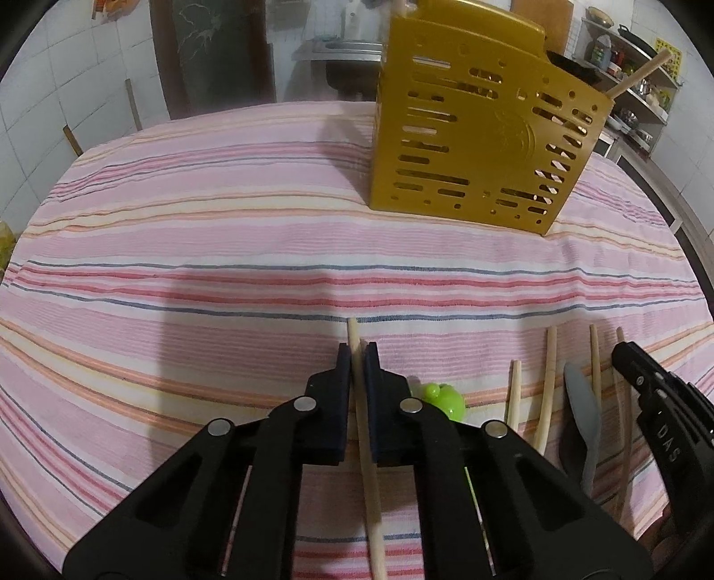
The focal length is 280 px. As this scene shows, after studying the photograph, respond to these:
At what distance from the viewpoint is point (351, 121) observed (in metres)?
0.260

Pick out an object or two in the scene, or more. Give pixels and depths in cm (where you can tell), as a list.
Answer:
- dark door [214,54]
- yellow slotted utensil holder [482,134]: 13.2 cm
- grey spoon [581,409]
- wooden chopstick [370,482]: 9.3 cm

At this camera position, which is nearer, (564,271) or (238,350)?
(238,350)

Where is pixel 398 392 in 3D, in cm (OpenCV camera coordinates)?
(1.3, 3.4, 8.2)

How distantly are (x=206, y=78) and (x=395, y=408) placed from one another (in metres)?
1.670

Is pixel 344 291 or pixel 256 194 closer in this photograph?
pixel 344 291

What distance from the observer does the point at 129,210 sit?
0.565 ft

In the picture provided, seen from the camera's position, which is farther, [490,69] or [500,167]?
[500,167]

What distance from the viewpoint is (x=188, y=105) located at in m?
1.099

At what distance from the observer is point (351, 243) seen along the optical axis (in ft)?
0.534

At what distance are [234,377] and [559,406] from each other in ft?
0.554

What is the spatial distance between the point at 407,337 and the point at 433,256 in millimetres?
56

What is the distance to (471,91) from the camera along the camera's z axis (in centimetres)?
11.1

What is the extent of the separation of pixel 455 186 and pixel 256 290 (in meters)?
0.139

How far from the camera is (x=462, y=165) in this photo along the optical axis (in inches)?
5.96

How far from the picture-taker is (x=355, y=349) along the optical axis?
0.413ft

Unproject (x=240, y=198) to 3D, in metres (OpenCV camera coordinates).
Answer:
(-0.085, -0.062, 0.181)

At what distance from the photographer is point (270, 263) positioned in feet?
0.500
